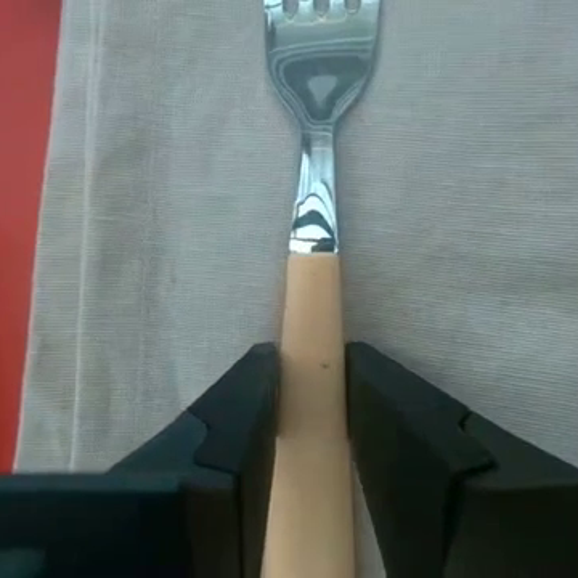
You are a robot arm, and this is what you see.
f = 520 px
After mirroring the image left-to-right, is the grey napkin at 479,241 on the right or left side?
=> Left.
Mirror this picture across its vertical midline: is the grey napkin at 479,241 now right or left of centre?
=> Left.
